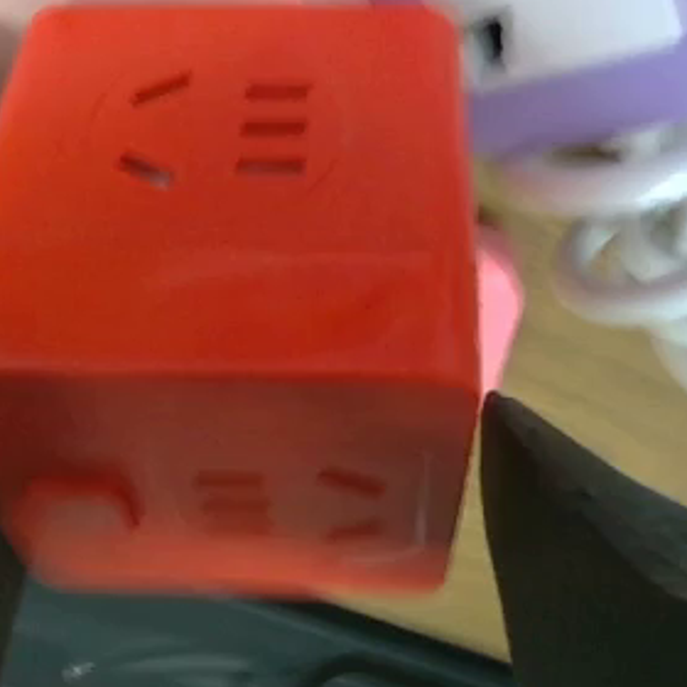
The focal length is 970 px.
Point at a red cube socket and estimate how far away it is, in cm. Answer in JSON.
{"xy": [197, 369], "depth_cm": 9.1}
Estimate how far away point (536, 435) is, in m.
0.12
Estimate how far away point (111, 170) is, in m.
0.11
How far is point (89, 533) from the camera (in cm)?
12.0
